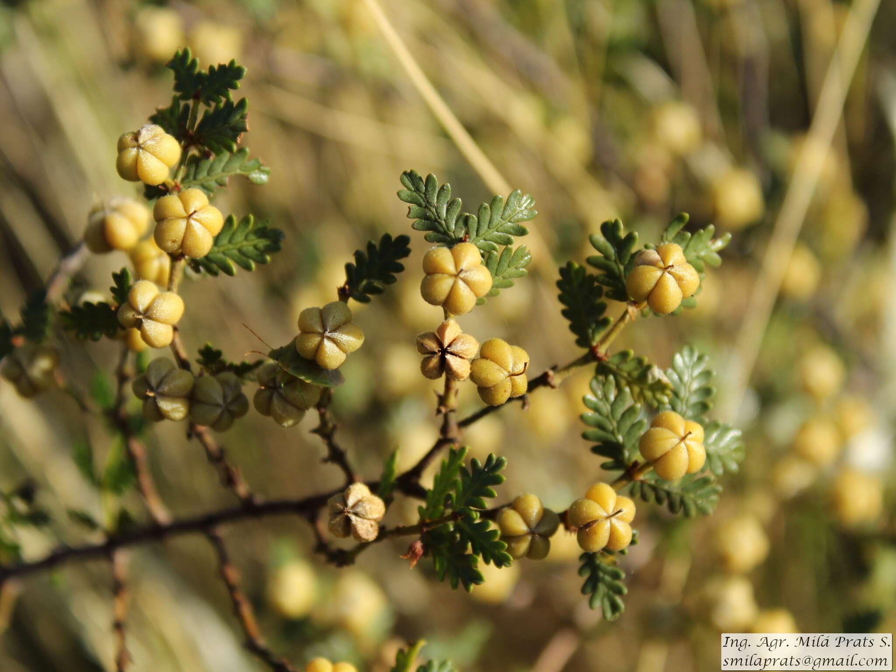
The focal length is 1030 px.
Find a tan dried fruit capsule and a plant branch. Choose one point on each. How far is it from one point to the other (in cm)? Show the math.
Tan dried fruit capsule: at (662, 278), depth ≈ 9.2 cm
Plant branch: at (200, 430), depth ≈ 10.2 cm
Difference across the image ≈ 4.6 cm
Depth difference = 10.2 - 9.2 = 1.0 cm
Distance = √(difference across the image² + depth difference²) = √(4.6² + 1.0²) = 4.7 cm
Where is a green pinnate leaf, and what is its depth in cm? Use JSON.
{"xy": [613, 422], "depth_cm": 10.1}
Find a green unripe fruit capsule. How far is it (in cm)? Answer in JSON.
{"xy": [328, 334], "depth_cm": 9.1}
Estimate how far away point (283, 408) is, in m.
0.094
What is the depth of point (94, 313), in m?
0.100
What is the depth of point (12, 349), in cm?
10.9
